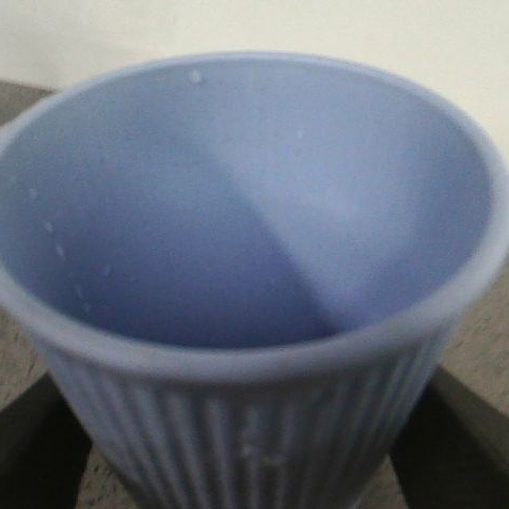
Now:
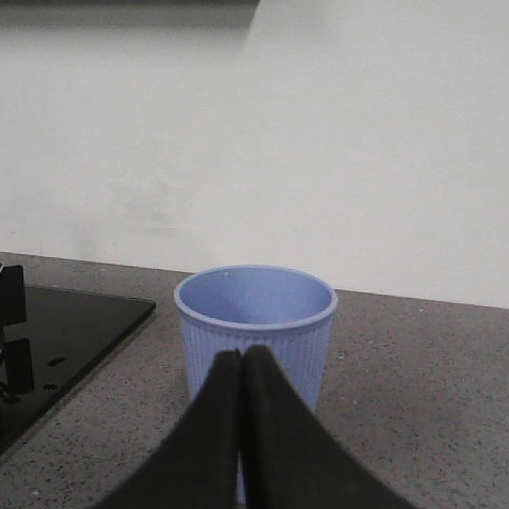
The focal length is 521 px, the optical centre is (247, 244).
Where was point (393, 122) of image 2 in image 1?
out of view
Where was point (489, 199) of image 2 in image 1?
out of view
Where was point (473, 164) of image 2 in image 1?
out of view
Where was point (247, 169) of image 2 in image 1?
out of view
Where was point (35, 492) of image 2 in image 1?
out of view
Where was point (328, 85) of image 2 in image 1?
out of view
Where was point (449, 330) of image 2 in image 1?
out of view
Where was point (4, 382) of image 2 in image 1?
out of view
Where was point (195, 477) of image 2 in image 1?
on the gripper
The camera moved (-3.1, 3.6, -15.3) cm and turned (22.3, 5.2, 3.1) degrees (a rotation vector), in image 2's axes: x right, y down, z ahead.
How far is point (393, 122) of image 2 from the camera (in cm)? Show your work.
In image 1: out of view, so can't triangulate
Depth: about 50.6 cm
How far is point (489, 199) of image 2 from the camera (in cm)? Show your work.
In image 1: out of view, so can't triangulate
Depth: about 50.1 cm
